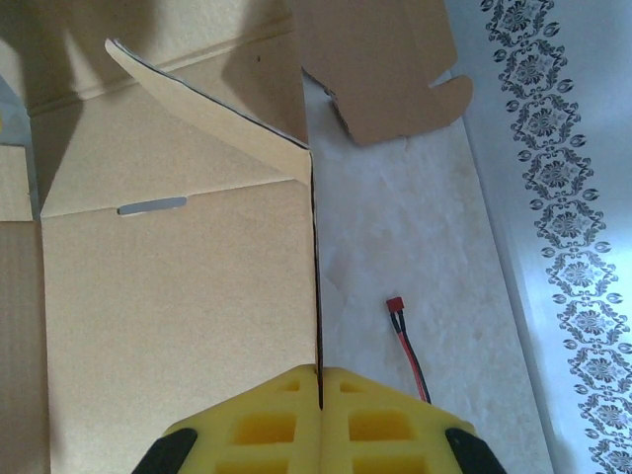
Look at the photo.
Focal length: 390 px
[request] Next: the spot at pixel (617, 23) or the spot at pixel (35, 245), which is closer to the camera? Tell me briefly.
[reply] The closer one is the spot at pixel (35, 245).
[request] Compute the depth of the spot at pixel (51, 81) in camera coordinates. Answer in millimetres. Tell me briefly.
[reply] Looks like 177 millimeters.
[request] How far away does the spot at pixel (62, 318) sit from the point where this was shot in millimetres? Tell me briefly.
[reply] 184 millimeters or so.
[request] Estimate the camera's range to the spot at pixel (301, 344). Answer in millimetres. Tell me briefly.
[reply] Roughly 133 millimeters.
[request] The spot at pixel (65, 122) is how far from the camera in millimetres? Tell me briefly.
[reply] Depth: 181 millimeters.
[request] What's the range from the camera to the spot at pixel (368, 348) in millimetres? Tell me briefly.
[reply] 329 millimeters, roughly.
